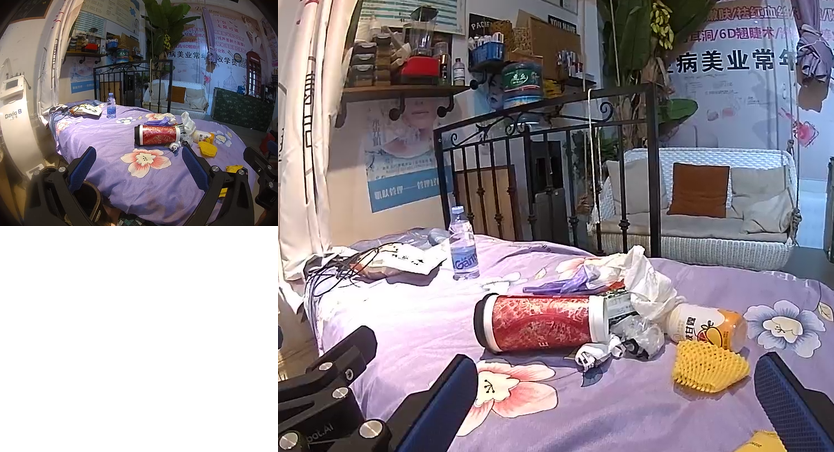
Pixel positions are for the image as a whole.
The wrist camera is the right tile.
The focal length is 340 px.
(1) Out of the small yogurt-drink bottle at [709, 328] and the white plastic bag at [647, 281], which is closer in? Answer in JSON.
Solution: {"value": "small yogurt-drink bottle"}
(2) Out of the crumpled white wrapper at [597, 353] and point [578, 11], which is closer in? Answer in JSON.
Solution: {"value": "crumpled white wrapper at [597, 353]"}
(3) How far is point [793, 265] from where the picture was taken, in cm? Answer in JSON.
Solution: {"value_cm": 178.9}
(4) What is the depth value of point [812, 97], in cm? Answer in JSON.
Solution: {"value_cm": 188.4}
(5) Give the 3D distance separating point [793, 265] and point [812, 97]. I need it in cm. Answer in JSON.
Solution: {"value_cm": 129.5}
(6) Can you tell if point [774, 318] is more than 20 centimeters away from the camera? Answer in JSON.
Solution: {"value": true}
